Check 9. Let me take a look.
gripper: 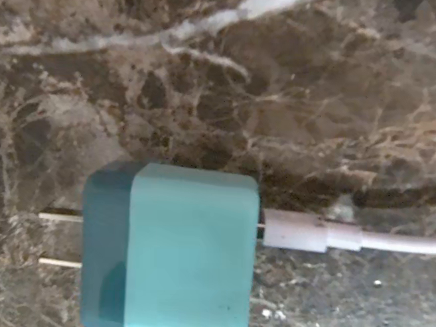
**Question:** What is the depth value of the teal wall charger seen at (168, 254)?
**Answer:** 4.4 in, roughly.

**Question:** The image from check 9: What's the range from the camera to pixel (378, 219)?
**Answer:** It's 5.2 in away.

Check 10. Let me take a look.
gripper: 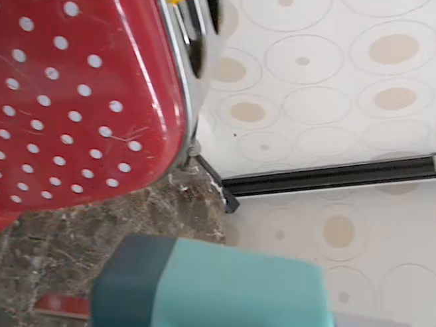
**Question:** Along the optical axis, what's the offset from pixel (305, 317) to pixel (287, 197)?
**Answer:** Close to 33.0 in.

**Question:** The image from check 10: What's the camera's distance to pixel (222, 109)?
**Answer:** Its depth is about 29.2 in.

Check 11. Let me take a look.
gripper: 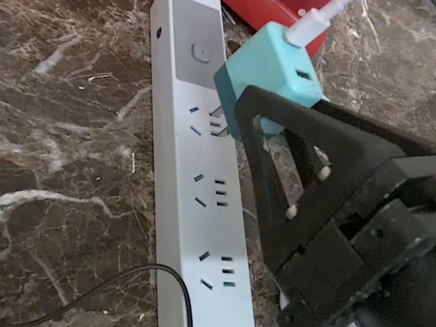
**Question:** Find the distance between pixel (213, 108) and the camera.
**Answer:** Close to 11.0 in.

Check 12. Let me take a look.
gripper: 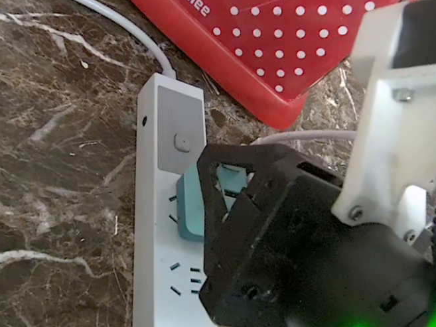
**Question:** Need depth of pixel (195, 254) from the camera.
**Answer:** The depth is 11.0 in.

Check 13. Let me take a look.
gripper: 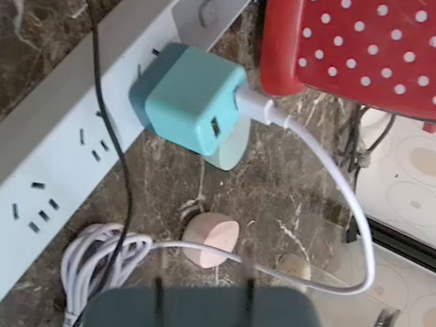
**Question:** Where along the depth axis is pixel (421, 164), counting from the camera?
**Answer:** That's 30.2 in.

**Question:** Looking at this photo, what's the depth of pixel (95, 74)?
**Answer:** Looks like 7.9 in.

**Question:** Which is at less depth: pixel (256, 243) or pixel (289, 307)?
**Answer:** Pixel (289, 307) is closer to the camera.

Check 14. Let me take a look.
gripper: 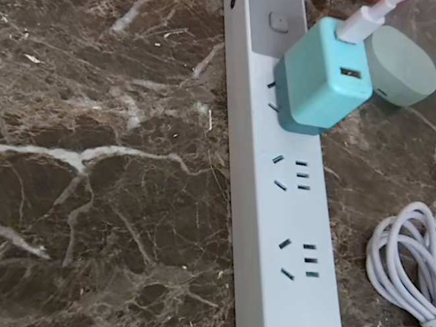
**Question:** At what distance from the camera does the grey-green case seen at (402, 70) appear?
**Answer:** Somewhere near 12.3 in.

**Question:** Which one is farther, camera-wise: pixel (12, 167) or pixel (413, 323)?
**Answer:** The more distant is pixel (413, 323).

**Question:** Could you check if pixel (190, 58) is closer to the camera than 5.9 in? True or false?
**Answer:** false

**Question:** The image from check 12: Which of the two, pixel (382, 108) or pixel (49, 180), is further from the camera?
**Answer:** Pixel (49, 180) is deeper.

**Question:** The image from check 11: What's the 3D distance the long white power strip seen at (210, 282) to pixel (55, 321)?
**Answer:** Approximately 3.1 in.

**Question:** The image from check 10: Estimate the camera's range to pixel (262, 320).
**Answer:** Maybe 3.1 in.

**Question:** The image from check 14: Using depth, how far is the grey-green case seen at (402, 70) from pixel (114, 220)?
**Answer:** That's roughly 8.6 in.

